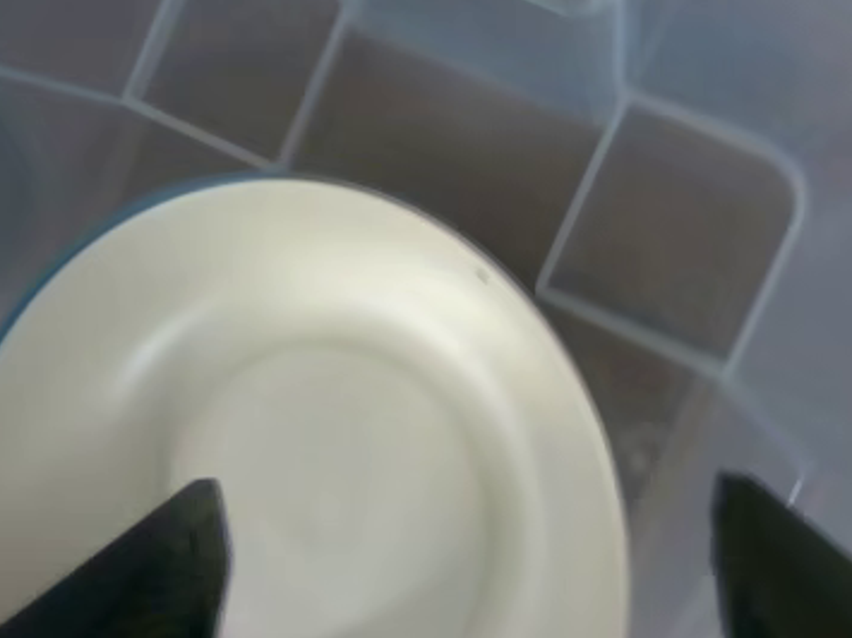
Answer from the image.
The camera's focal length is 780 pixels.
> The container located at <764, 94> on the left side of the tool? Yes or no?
no
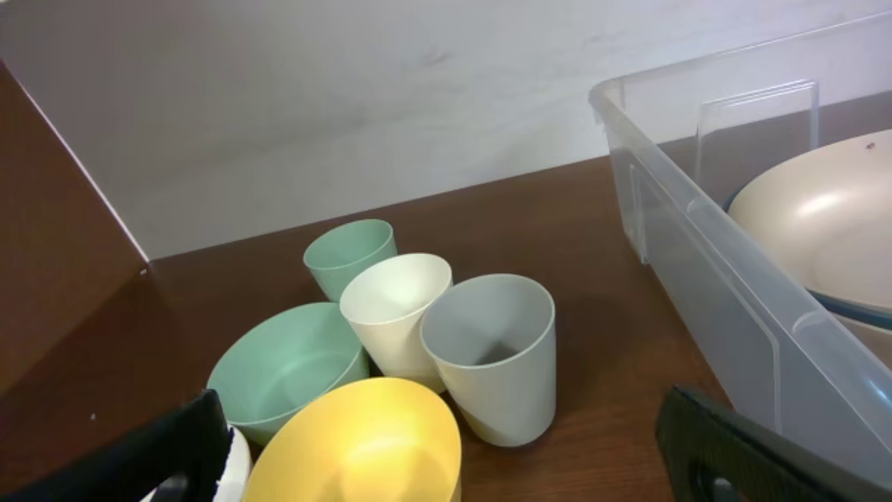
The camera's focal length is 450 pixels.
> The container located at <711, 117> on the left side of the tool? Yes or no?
no
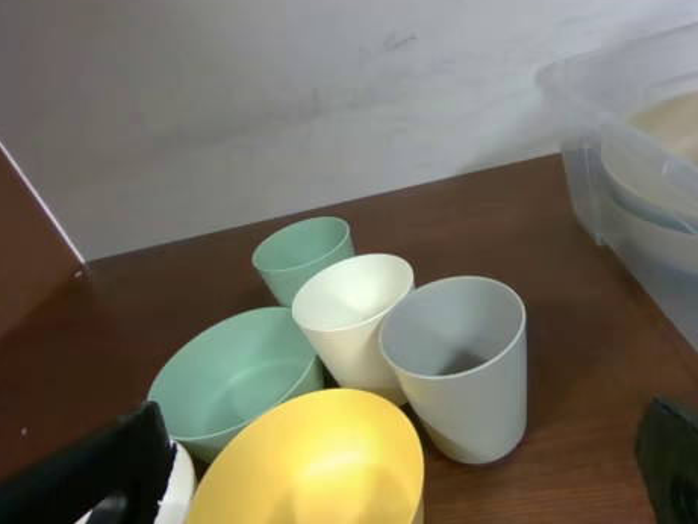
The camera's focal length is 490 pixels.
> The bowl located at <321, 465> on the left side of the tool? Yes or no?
yes
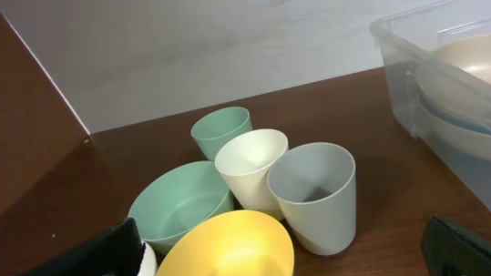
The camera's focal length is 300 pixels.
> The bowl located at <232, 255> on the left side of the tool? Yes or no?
yes
